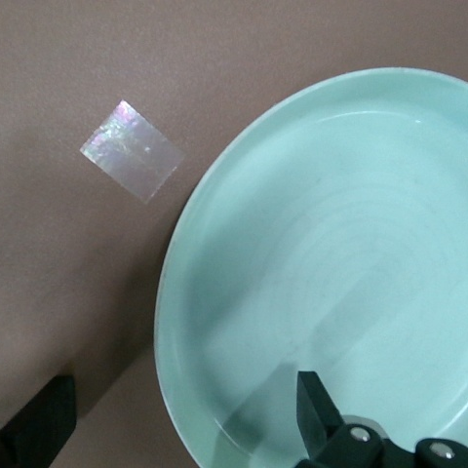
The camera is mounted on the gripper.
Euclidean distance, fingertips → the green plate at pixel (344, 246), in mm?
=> About 89 millimeters straight-line.
